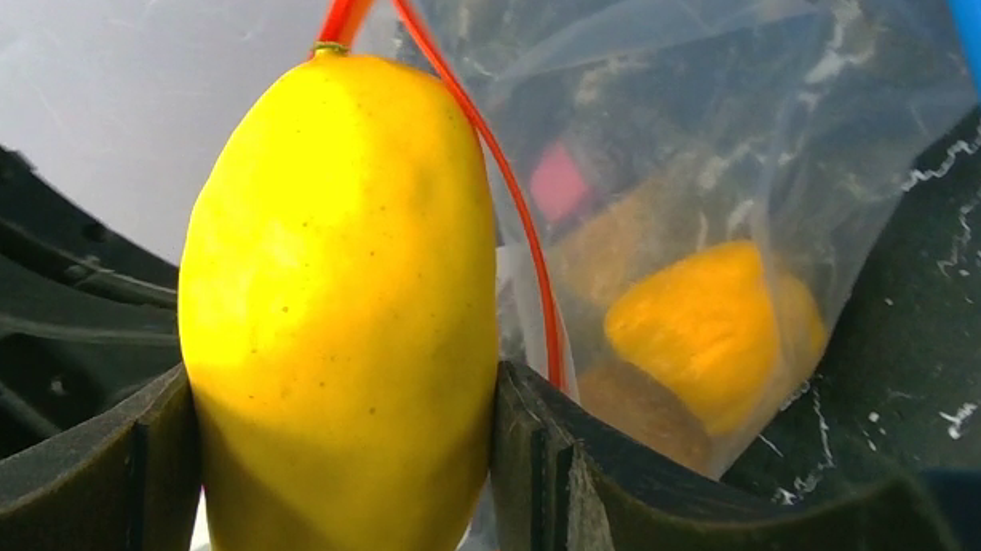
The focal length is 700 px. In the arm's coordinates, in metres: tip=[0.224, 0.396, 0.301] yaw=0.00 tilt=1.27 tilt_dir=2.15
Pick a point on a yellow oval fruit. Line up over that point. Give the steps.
Yellow oval fruit: at (336, 267)
Where the gripper would land: (929, 346)
Offset right in the image ~ 0.032 m, after correcting for the viewing angle (in raw pixels, the point is left of the landing spot)
Offset up in the image ~ 0.019 m
Image right, in the arm's axes = (cos(yaw), sin(yaw)) = (cos(0.00), sin(0.00)) = (1.000, 0.000)
Image up, in the arm's axes = (-sin(yaw), cos(yaw)) = (0.000, 1.000)
Move = offset right * image right + offset up * image up = 0.032 * (1.000, 0.000) + 0.019 * (0.000, 1.000) = (0.032, 0.019) m
New position = tip + move = (0.224, 0.396) + (0.032, 0.019) = (0.256, 0.415) m
Length of the move = sqrt(0.032**2 + 0.019**2) = 0.037 m
Lined up already (within 0.02 m)? 0.037 >= 0.02, so no
